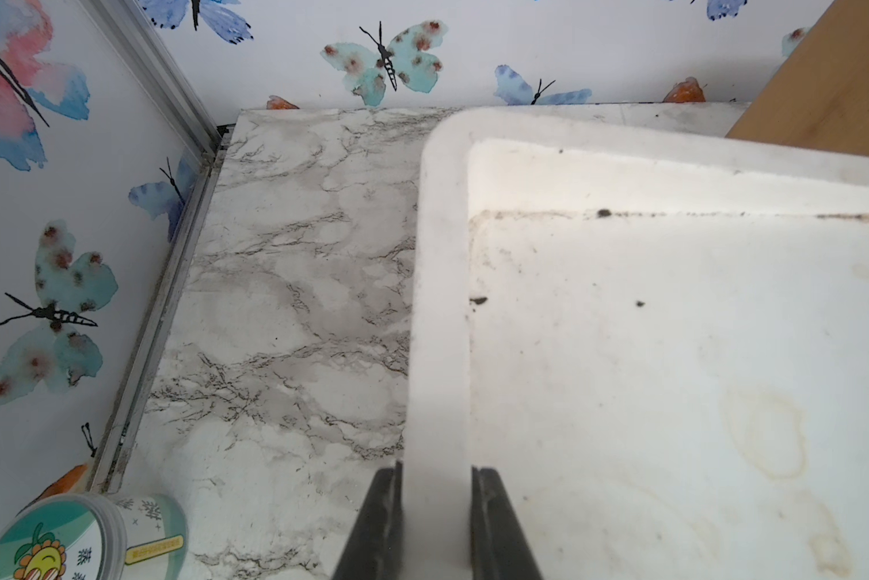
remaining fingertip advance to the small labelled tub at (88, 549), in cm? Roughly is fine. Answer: approx. 8 cm
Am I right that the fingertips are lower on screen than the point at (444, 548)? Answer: no
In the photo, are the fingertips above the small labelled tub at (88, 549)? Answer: yes
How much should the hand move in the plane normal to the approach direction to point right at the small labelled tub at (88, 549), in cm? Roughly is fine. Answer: left 21 cm and down 17 cm
